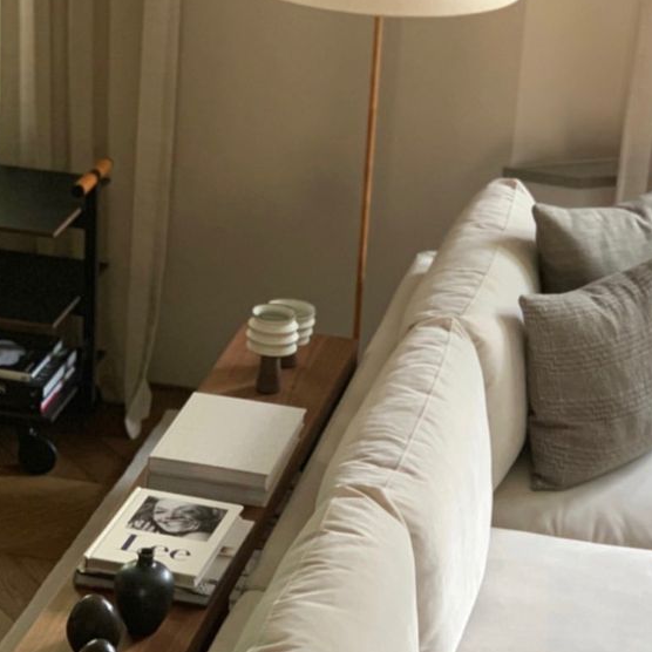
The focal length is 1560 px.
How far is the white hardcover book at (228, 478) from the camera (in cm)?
263.5
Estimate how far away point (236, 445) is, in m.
2.71
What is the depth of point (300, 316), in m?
3.22
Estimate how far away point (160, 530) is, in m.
2.40
